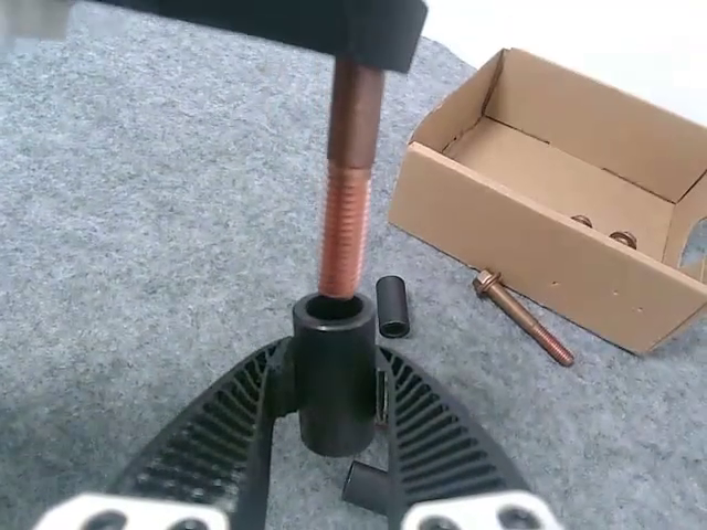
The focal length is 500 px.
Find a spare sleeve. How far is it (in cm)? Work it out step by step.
Location: (394, 306)
Endpoints: (389, 275), (395, 338)
Size in pixels = √((395 - 389)² + (338 - 275)²) = 63 px
Real size ≈ 3.8 cm
Distance = focal length · real size / size in pixels = 500 · 3.8 / 63 = 30.2 cm
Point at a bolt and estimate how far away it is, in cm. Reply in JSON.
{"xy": [345, 221], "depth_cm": 10.8}
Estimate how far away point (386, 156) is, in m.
0.401
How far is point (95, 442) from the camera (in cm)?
22.9
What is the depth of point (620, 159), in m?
0.422
